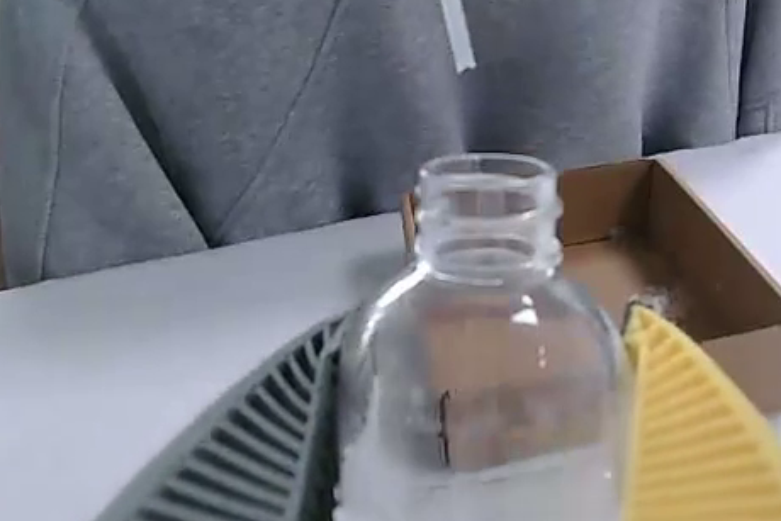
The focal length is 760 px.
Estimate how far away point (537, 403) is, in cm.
9.9
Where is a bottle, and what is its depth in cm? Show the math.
Pixel: (483, 370)
Endpoints: (341, 364), (629, 372)
Span in the image = sqrt((629 - 341)^2 + (372 - 364)^2) = 288 px
Real span: about 4.0 cm
Distance from the camera = focal length * real span / span in the image = 760 * 4.0 / 288 = 10.6 cm
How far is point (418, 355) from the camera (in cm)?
10.1
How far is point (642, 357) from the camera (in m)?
0.11
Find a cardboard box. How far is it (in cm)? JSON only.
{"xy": [637, 231], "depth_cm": 45.8}
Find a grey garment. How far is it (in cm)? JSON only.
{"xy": [214, 85], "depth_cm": 45.5}
